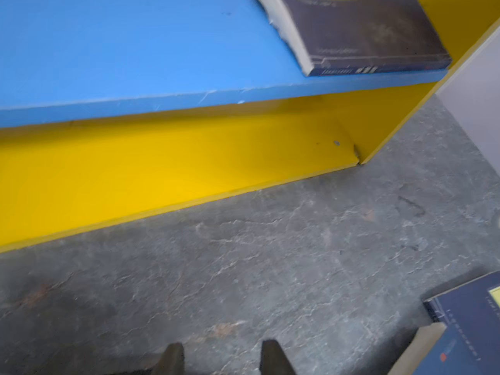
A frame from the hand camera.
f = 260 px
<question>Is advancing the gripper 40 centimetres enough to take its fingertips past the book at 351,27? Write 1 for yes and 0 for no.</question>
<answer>1</answer>
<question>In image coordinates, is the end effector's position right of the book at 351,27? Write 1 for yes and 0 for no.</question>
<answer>0</answer>
